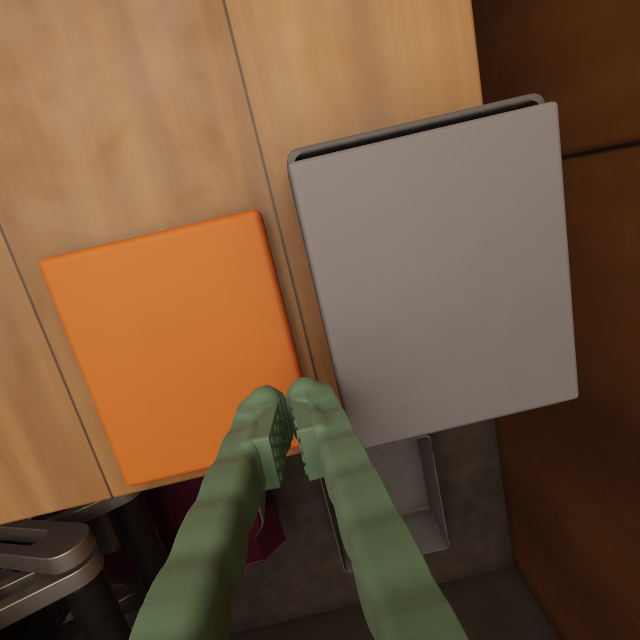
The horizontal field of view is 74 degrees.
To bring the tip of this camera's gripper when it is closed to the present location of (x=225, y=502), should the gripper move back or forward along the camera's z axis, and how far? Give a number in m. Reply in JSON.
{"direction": "back", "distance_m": 0.065}

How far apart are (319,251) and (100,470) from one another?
0.184 meters

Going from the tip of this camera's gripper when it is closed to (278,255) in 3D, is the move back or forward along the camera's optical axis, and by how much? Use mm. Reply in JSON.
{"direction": "forward", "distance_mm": 48}

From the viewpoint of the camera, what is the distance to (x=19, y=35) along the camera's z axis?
0.186 meters

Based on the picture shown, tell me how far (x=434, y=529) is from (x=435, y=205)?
106.9cm

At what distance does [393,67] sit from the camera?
199 millimetres

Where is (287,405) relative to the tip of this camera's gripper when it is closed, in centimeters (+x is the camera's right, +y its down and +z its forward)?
(0.0, -0.4, -0.6)

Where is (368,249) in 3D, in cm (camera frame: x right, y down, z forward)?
(1.8, -2.7, 16.1)

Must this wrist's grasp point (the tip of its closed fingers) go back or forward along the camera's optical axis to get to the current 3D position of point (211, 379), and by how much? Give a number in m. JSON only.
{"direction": "forward", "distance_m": 0.054}

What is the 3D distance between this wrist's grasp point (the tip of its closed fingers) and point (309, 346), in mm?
66

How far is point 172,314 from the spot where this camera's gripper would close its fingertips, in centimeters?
8.5

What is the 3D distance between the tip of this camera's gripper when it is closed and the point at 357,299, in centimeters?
5.2

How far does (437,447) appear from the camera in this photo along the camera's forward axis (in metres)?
1.075

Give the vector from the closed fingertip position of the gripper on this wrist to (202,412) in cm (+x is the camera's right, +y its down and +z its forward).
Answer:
(-5.0, 1.2, 5.8)

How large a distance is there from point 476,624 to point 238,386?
1.177 metres

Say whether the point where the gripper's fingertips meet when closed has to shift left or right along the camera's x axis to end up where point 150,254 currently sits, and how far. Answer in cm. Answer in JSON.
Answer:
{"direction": "left", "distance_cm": 6.9}

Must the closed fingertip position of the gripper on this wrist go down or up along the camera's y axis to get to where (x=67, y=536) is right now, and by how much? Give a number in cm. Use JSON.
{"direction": "down", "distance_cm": 20.2}

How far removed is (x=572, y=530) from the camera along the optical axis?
0.795 metres

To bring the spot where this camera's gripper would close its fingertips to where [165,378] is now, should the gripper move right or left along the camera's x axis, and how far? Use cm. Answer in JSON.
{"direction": "left", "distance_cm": 6.8}

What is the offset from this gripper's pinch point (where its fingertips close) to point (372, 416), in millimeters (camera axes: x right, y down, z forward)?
(34, 3, 10)
